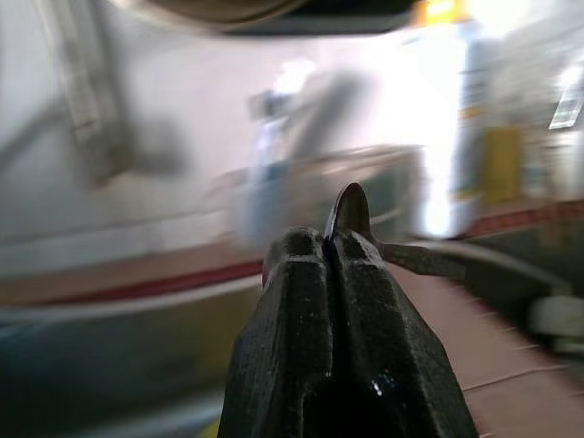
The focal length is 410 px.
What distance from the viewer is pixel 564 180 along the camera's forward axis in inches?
18.42

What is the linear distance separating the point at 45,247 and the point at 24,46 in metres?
0.192

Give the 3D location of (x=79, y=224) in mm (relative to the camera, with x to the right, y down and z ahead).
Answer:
(-218, 6, 412)

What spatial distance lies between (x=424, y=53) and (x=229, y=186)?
0.710 ft

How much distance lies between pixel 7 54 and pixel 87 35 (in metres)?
0.069

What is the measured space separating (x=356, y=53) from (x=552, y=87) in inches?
8.05

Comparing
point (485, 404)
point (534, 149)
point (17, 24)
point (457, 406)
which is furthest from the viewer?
point (534, 149)

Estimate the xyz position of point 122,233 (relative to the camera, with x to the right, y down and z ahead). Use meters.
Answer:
(-0.180, 0.015, 0.427)

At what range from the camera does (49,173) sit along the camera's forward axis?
38.7 cm

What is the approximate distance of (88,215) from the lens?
411mm

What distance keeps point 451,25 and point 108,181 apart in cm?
35.9

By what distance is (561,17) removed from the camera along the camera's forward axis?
0.389 metres

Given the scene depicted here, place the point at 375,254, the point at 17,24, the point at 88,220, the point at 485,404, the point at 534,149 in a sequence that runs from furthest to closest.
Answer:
the point at 534,149
the point at 88,220
the point at 17,24
the point at 485,404
the point at 375,254

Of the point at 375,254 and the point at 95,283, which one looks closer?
the point at 375,254

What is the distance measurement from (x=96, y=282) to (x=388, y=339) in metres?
0.390

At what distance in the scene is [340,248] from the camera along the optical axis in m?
0.087

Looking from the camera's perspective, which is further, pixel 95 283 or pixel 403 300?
pixel 95 283

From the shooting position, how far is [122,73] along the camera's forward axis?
37.4cm

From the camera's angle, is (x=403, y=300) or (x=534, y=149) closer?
(x=403, y=300)

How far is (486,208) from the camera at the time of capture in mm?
477

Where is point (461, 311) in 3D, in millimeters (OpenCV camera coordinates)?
(128, 70, 303)

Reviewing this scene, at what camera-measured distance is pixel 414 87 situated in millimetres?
375

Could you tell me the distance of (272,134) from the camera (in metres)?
0.350
